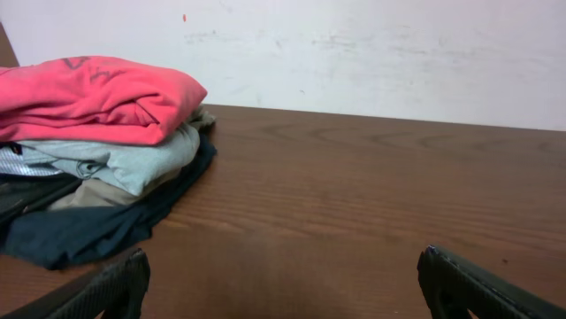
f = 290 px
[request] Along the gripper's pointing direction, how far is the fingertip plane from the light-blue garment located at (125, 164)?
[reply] ~16.2 centimetres.
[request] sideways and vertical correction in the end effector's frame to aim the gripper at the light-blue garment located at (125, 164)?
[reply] Left: 14.6 centimetres, down: 4.6 centimetres.
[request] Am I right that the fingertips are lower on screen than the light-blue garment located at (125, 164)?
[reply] Yes.
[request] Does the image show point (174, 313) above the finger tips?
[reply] No.
